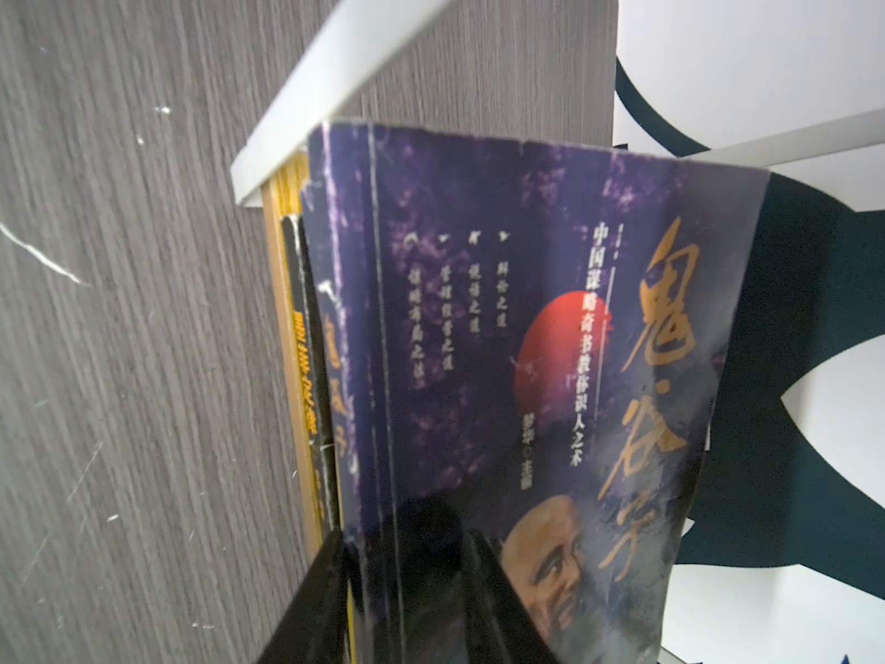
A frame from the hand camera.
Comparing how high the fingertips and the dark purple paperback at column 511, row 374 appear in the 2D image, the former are lower.
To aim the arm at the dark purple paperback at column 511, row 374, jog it 2 centimeters to the right and 4 centimeters up.
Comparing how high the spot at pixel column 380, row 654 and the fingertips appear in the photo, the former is lower.
